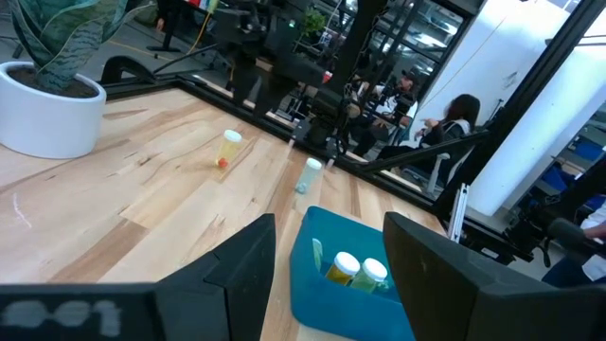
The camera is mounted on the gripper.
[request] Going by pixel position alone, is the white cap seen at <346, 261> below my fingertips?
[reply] Yes.
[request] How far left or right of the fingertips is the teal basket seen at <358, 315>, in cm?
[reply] Something like 4.2 cm right.
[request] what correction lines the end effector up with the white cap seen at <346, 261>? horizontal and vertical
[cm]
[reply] Move 3.2 cm right and 14.0 cm down.
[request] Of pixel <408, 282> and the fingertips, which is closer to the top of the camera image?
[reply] The fingertips are closer to the top edge than pixel <408, 282>.
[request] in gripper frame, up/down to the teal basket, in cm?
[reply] Target offset 18.3 cm down.
